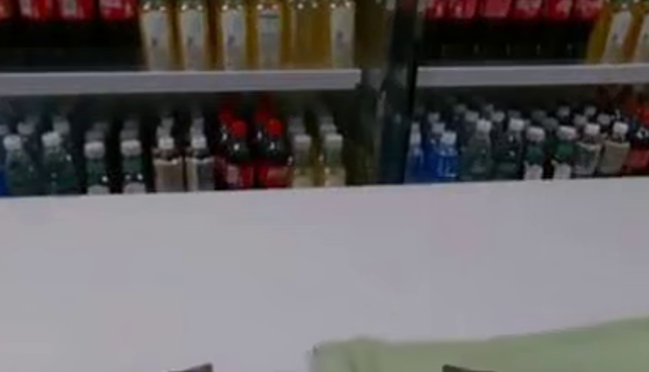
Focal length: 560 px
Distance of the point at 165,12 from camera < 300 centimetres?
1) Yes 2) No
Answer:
1)
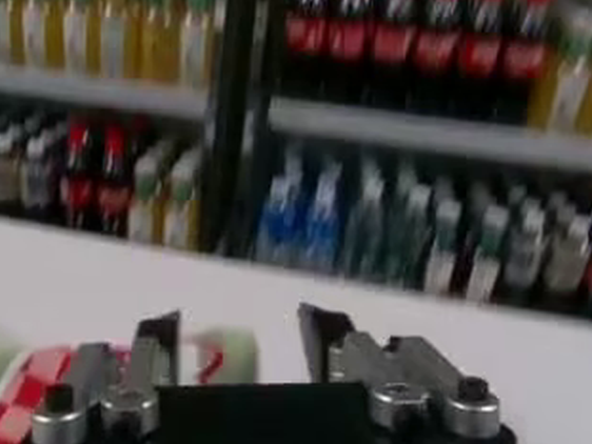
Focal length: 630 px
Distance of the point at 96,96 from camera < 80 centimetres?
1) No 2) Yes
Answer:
1)
